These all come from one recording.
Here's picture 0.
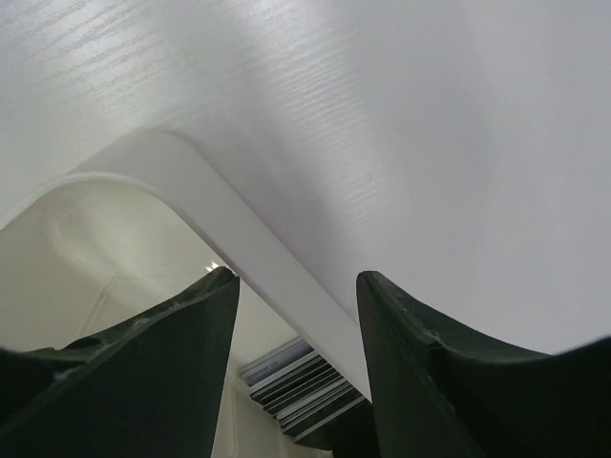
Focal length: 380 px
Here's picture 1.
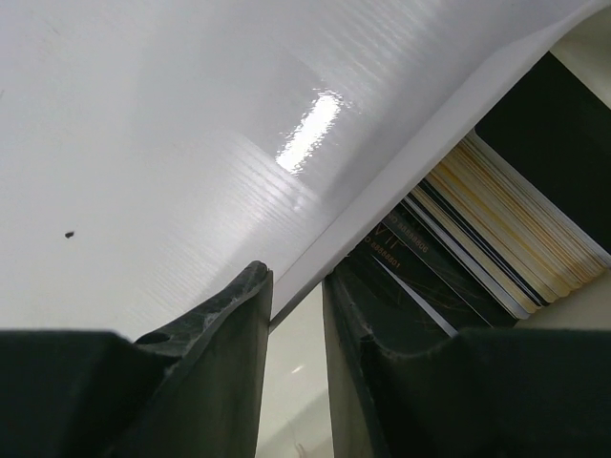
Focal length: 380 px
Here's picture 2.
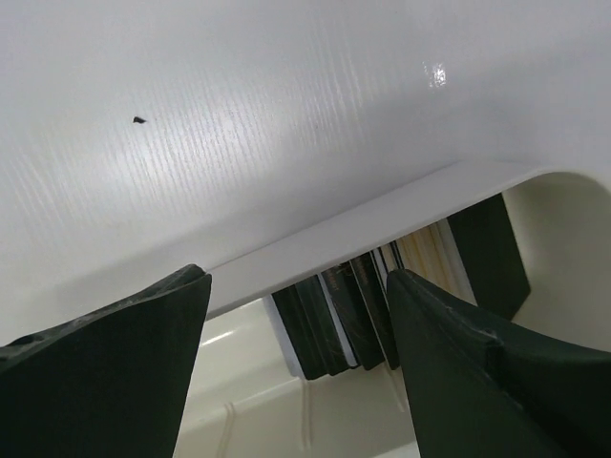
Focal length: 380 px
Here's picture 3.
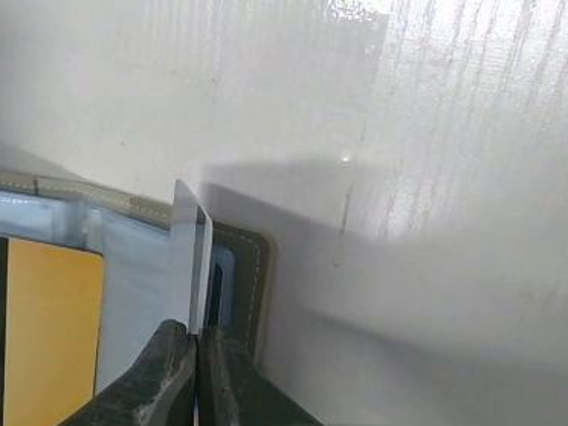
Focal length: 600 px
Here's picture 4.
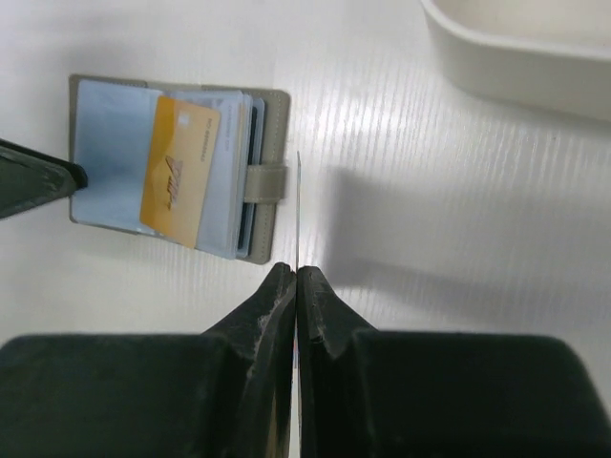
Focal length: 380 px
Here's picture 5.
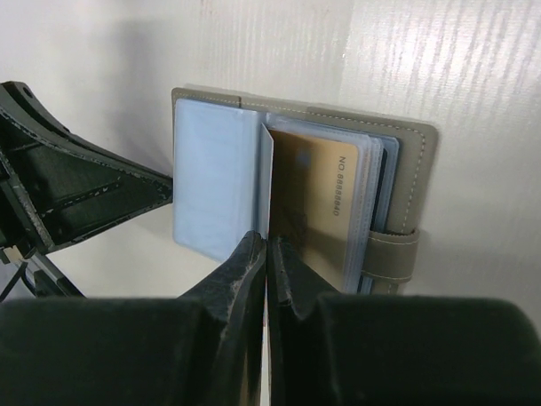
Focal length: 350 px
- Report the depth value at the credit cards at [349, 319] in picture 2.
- approx. 234 mm
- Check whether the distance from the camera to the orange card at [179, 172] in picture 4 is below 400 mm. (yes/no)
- yes
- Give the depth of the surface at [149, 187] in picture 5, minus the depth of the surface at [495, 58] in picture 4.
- 98 mm
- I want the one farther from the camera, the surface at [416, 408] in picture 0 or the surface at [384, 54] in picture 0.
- the surface at [384, 54] in picture 0
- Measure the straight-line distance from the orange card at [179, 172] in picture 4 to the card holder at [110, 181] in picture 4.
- approx. 71 mm
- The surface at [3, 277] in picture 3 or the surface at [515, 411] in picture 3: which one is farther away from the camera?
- the surface at [3, 277] in picture 3
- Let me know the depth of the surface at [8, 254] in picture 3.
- approx. 205 mm
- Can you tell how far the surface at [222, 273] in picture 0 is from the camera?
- approx. 128 mm
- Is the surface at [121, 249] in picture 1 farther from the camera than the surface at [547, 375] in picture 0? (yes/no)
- yes
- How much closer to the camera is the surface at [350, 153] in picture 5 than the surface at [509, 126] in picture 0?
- 77 mm
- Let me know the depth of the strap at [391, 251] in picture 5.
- approx. 152 mm
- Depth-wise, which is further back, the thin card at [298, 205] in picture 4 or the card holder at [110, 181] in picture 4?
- the card holder
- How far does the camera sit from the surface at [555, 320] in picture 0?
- approx. 300 mm
